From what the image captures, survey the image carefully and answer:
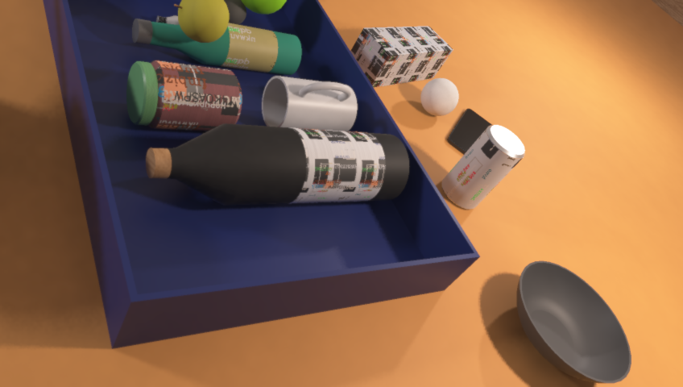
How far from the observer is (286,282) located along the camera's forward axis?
1.604 ft

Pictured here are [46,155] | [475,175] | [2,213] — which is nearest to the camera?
[2,213]

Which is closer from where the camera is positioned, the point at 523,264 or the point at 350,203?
the point at 350,203

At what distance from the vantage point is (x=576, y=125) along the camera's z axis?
4.250 ft

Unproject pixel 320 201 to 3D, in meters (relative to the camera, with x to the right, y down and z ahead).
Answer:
(-0.025, 0.009, 0.650)

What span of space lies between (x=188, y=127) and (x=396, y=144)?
0.834 ft

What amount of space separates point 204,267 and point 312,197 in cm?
14.9

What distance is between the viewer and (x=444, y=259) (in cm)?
61.3

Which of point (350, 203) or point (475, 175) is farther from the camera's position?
point (475, 175)

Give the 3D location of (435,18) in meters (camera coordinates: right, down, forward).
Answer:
(0.228, -0.423, 1.329)

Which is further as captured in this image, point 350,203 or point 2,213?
point 350,203

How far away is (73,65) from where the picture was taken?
1.832 ft

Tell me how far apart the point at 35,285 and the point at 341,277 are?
0.27 metres

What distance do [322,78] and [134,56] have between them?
0.984 feet

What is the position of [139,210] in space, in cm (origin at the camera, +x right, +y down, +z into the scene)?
(-20.4, 1.8, 55.5)

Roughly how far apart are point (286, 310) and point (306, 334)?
1.40 inches

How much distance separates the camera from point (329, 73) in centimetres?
87.7

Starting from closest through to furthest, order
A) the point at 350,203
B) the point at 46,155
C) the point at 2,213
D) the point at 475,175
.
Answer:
the point at 2,213
the point at 46,155
the point at 350,203
the point at 475,175

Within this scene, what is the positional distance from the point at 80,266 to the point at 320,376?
0.24 m

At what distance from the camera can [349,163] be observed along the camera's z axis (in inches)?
25.06

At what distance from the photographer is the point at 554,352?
0.64 m

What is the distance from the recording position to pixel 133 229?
1.761 feet

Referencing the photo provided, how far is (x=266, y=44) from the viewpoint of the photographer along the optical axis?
0.78 metres
